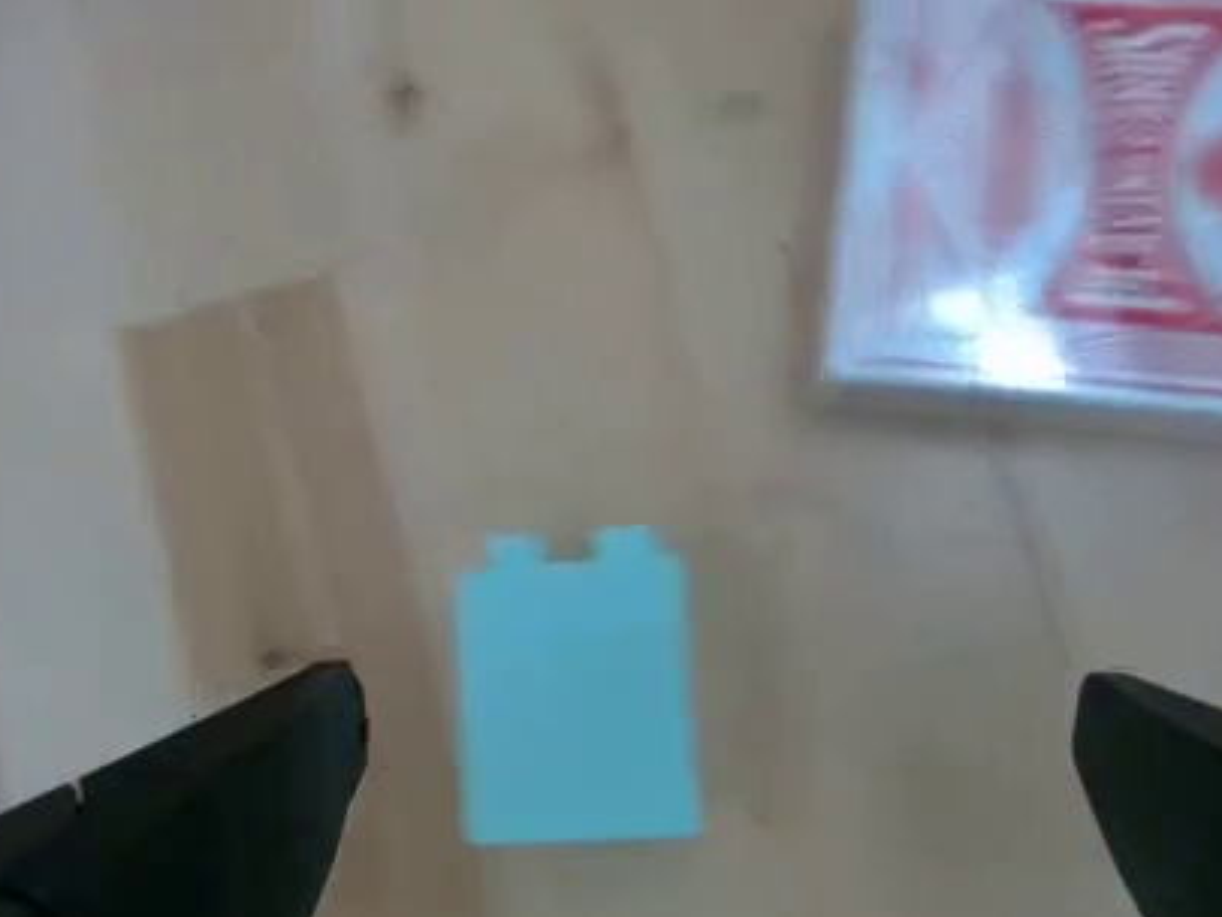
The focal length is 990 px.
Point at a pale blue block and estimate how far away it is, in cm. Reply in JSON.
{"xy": [580, 689], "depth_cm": 13.8}
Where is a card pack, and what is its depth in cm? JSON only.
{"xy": [1205, 218], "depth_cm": 12.9}
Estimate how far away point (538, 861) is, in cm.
15.0
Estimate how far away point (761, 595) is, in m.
0.150
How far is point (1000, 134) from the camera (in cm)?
13.2
